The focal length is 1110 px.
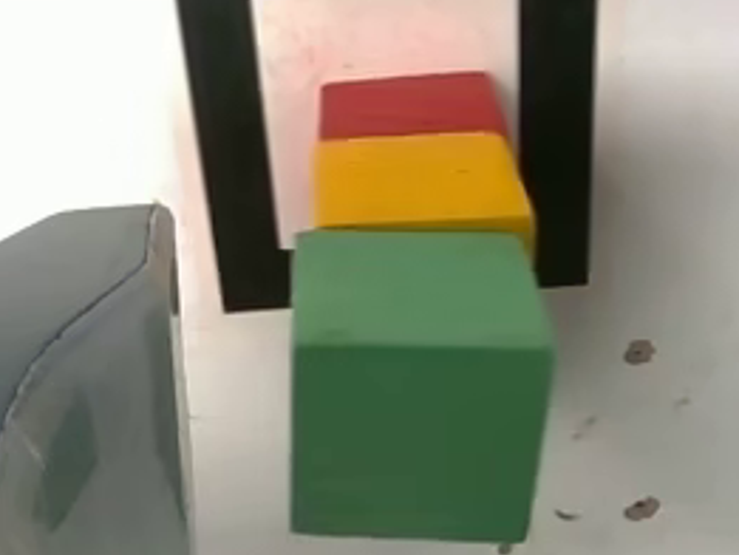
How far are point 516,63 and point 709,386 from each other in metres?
0.110

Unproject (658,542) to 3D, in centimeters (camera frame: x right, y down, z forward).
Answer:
(8.5, 8.0, 35.1)

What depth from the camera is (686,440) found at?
332 mm

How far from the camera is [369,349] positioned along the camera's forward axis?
0.564 ft

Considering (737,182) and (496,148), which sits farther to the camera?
(737,182)

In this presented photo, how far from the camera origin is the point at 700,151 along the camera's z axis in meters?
0.290

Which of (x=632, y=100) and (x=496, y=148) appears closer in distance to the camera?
(x=496, y=148)

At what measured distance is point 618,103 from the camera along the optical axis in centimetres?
28.3

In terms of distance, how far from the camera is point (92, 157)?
282 mm

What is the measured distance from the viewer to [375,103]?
26.3cm

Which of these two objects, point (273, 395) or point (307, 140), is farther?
point (273, 395)

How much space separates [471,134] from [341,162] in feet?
0.095

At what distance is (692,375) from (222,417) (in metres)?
0.130

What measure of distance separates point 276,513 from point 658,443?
113 mm

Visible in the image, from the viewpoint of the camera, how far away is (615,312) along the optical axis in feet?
1.021

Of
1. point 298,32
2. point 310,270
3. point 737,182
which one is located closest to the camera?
point 310,270

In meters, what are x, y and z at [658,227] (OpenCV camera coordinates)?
(0.071, -0.012, 0.300)

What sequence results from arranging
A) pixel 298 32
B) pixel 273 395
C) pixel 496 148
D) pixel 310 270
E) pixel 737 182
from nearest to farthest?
1. pixel 310 270
2. pixel 496 148
3. pixel 298 32
4. pixel 737 182
5. pixel 273 395

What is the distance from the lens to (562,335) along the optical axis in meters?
0.314

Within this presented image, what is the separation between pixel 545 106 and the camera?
282 millimetres

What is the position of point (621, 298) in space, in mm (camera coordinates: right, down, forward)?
(65, 6, 309)

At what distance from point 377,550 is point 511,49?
6.36 inches

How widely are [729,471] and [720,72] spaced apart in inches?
4.74
